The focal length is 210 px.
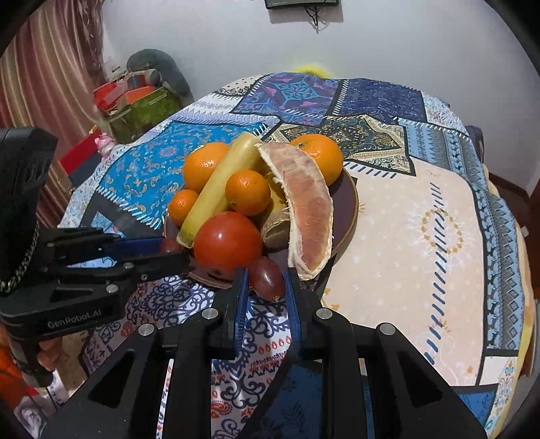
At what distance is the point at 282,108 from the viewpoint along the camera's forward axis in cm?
39.2

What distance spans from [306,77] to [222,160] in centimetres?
46.1

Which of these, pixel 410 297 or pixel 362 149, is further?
pixel 362 149

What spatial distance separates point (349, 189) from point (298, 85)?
404mm

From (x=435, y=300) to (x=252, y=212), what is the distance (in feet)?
0.54

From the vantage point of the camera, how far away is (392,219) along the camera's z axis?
17.2 centimetres

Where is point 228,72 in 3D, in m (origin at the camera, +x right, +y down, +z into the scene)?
(-0.234, -1.018, 1.118)

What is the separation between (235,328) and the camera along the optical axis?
71 mm

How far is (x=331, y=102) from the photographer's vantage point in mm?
391

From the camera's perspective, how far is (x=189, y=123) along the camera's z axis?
417mm

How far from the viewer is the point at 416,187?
0.19 meters

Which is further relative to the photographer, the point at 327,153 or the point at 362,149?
the point at 362,149

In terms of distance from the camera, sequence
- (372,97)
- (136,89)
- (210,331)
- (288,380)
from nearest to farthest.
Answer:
(210,331), (288,380), (372,97), (136,89)

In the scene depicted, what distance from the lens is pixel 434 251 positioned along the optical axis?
141mm

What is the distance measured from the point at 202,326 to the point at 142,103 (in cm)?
153.6

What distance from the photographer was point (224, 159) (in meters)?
0.17

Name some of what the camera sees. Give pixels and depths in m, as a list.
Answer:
- round table [415, 236]: 0.156 m
- tomato [228, 239]: 0.131 m
- grey cushion [174, 72]: 1.097 m
- pink pomelo wedge [311, 209]: 0.141 m
- brown kiwi [274, 229]: 0.149 m

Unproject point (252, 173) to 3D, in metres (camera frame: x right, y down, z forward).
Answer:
(-0.008, -0.035, 0.143)
